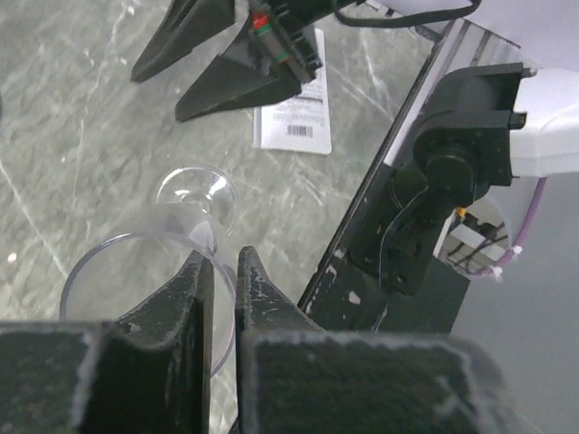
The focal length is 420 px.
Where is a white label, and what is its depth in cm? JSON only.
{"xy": [291, 123], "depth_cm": 42.7}
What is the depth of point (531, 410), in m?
0.347
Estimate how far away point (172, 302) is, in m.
0.093
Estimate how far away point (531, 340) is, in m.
0.373
